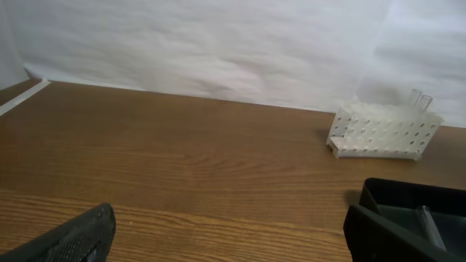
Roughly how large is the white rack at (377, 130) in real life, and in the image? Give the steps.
True size: about 19.0 cm
Edge pixels: (331, 130), (434, 132)
Apparent size = sqrt((434 - 331)^2 + (132 - 130)^2) = 103 px
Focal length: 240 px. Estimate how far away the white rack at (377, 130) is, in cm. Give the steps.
Depth = focal length * true size / apparent size = 240 * 19.0 / 103 = 44.3 cm
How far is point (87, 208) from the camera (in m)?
0.301
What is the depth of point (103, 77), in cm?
63.7
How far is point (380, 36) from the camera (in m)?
0.539
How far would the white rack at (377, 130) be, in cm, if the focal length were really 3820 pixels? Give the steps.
Depth = focal length * true size / apparent size = 3820 * 19.0 / 103 = 704.7 cm
